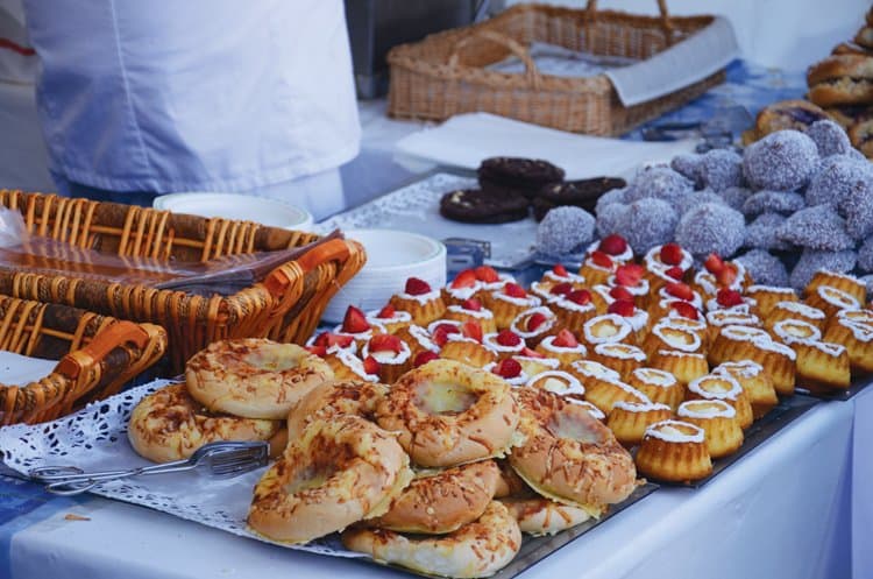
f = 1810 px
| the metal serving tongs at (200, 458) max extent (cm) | 17.7 |
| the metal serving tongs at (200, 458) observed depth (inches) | 52.6 |
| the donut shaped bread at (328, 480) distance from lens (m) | 1.242 |
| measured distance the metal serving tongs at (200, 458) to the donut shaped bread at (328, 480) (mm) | 137 |
